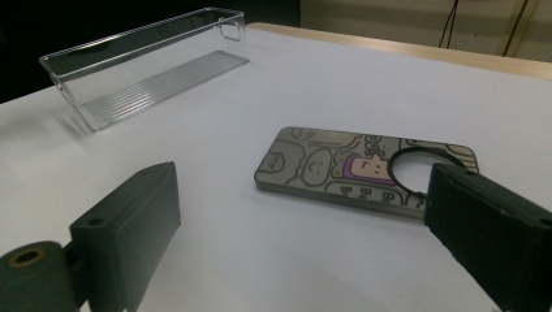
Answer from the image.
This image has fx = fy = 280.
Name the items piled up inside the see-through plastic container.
There are no items piled in the see-through container; it is empty.
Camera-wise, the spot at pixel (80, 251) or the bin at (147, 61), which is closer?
the spot at pixel (80, 251)
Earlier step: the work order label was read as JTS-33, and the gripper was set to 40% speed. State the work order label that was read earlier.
The work order label was read as JTS-33.
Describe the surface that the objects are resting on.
The objects are resting on a flat, white tabletop.
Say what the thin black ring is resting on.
The flat rectangular item with cartoon drawings
